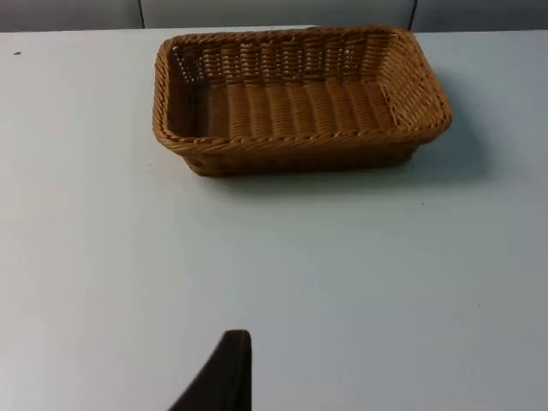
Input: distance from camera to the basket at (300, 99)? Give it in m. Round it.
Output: Approximately 0.64m
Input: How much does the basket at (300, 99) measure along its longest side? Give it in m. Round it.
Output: Approximately 0.30m
